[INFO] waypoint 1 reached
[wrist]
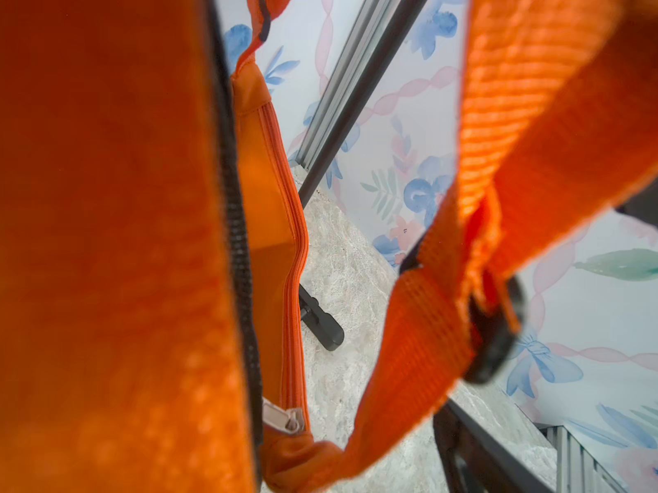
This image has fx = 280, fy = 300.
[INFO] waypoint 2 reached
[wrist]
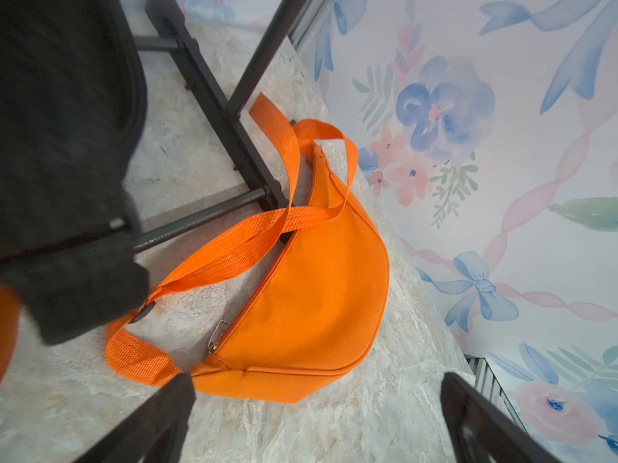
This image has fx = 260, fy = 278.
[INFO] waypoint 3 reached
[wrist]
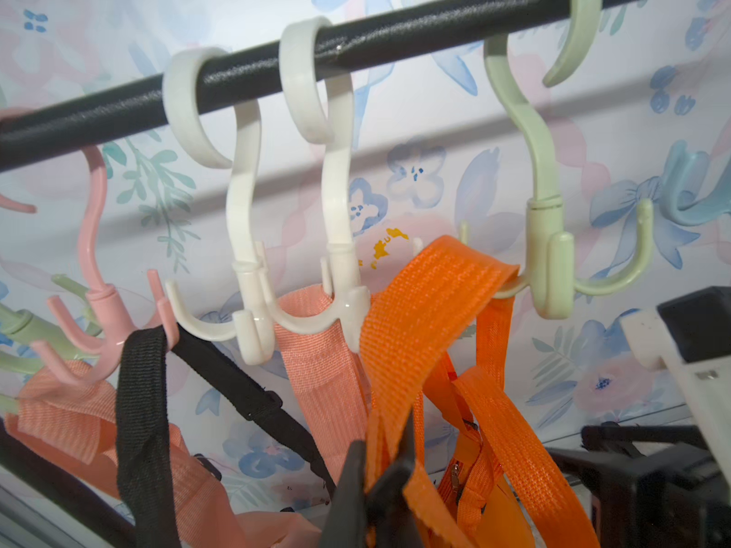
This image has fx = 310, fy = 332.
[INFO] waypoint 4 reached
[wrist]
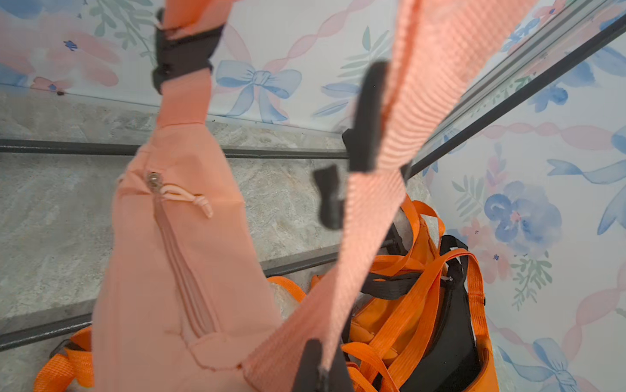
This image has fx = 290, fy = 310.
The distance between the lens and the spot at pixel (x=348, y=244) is 7 centimetres.
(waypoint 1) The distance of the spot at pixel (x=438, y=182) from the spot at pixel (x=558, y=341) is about 33 centimetres.
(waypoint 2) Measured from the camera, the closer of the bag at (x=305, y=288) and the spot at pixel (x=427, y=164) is the bag at (x=305, y=288).
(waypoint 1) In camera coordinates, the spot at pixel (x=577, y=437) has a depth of 54 centimetres.
